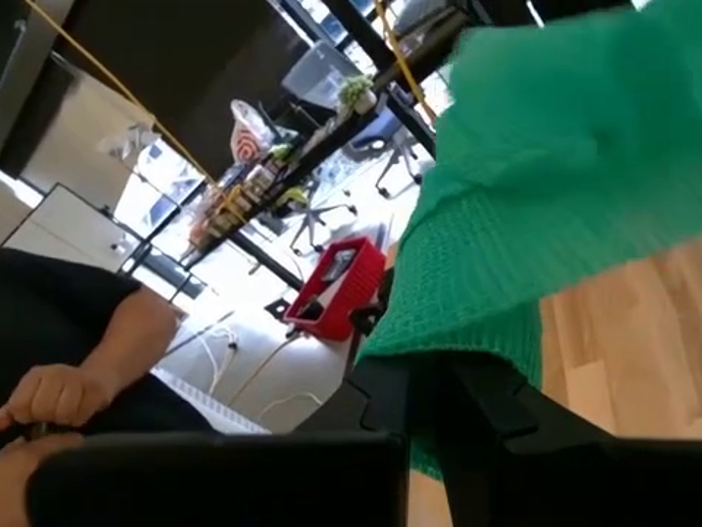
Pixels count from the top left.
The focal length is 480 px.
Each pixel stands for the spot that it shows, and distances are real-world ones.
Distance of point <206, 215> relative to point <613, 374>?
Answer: 2.51 meters.
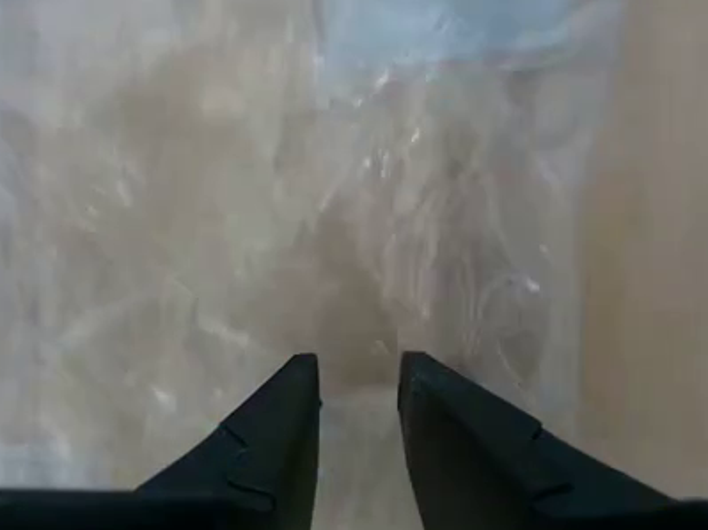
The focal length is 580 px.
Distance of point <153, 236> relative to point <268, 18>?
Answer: 0.06 meters.
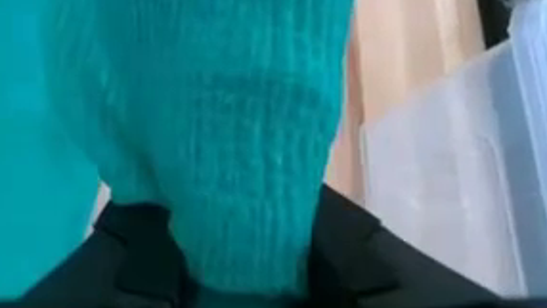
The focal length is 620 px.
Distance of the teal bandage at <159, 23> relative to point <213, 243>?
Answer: 0.03 meters.
